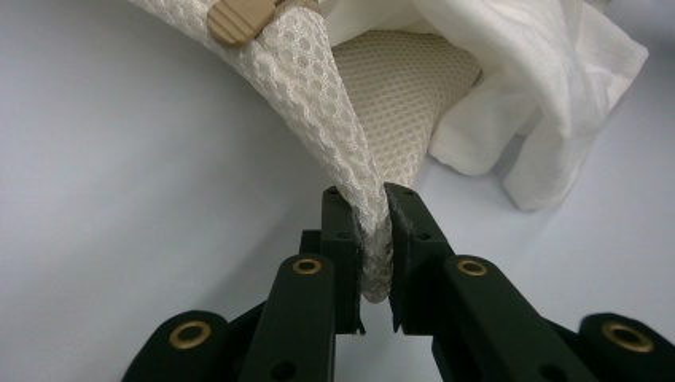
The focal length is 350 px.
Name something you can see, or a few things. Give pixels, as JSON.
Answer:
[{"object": "mesh bag", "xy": [319, 102]}]

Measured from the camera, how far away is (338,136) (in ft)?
0.285

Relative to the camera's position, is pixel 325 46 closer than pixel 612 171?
Yes

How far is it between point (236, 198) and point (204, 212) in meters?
0.015

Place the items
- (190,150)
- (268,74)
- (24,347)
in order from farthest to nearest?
(190,150) > (24,347) > (268,74)

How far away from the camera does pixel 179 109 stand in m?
0.174

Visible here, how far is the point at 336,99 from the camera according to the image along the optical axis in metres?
0.086

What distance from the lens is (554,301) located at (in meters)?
0.159

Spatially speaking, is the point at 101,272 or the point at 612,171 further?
the point at 612,171

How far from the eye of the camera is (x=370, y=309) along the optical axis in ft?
0.457

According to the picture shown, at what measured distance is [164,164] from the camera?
0.523 feet

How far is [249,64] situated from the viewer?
81 mm

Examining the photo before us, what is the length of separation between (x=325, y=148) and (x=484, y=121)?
112mm

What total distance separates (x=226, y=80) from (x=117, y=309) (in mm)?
123

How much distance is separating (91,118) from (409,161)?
0.499 feet

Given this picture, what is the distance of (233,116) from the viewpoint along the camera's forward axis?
17.8 centimetres

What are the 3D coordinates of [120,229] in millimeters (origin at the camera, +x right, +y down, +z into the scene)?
(-90, 17, 142)

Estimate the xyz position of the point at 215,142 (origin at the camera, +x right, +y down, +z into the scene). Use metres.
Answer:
(-0.059, -0.024, 0.170)
